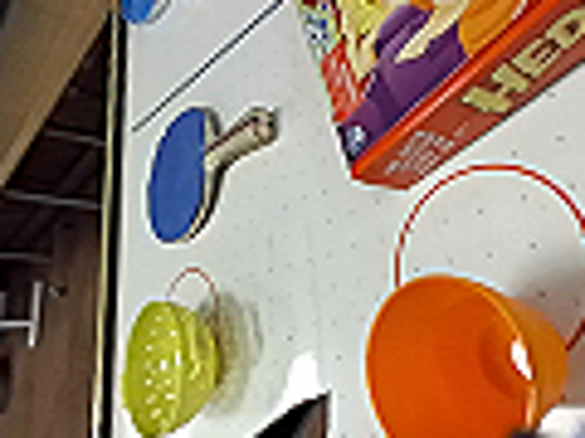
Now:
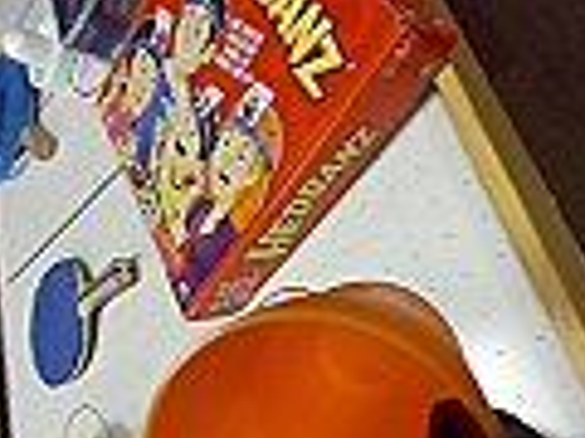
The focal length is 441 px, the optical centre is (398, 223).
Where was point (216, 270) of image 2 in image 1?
[419, 108]
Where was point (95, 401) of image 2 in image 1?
[205, 265]
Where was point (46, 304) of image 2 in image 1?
[168, 155]
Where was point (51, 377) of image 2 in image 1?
[164, 231]
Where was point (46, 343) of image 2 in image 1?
[163, 196]
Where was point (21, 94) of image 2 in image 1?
out of view
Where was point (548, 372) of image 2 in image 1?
out of view
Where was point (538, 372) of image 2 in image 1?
out of view
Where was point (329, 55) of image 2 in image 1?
out of view
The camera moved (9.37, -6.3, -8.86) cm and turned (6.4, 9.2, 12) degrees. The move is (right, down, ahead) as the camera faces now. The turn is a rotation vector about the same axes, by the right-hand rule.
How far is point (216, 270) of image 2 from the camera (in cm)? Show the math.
Match in image 1: (419, 108)
Lens distortion: small
Without the rotation = (419, 108) rotated by (-6.4, -9.2, -12) degrees = (330, 164)
Disparity in x = 330 − 216 = 114 px
Pixels from centre = 330 − 398 = -68 px
Depth = (focal length × move right − pixels from centre × move ahead) ÷ disparity = (441 × 9.37 − (-68) × (-8.86)) ÷ 114 = (4132.17 − 602.48) ÷ 114 = 3529.69 ÷ 114 = 31.0 cm
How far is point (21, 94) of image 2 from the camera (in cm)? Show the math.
Match in image 1: out of view, so can't triangulate
Depth ≈ 64.1 cm
